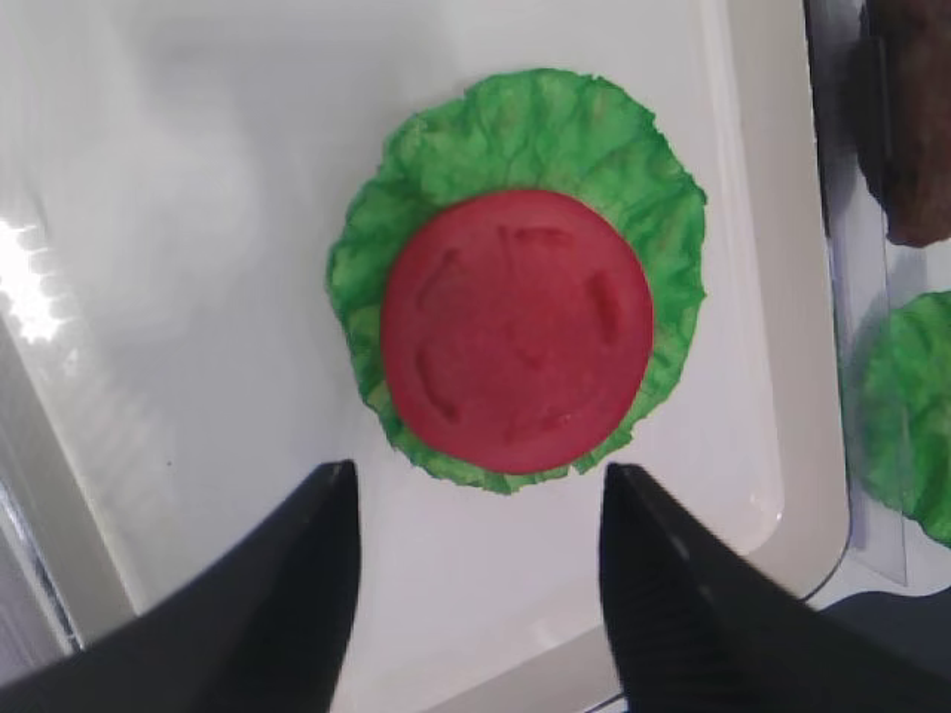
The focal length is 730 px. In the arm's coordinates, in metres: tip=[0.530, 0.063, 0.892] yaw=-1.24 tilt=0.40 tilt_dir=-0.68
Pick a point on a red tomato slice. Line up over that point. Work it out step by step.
Red tomato slice: at (516, 340)
Where the gripper would land: (373, 379)
Error right in the image ≈ 0.036 m
Error up in the image ≈ 0.010 m
Image right, in the arm's axes = (cos(yaw), sin(yaw)) = (cos(-1.24), sin(-1.24)) = (0.325, -0.946)
Image up, in the arm's axes = (-sin(yaw), cos(yaw)) = (0.946, 0.325)
Move = error right · image right + error up · image up = 0.036 · (0.325, -0.946) + 0.010 · (0.946, 0.325) = (0.021, -0.031) m
Target = tip + move = (0.530, 0.063) + (0.021, -0.031) = (0.551, 0.032) m
Length of the move = √(0.021² + (-0.031)²) = 0.037 m
Lined up to begin with (within 0.02 m)? 0.037 ≥ 0.02, so no
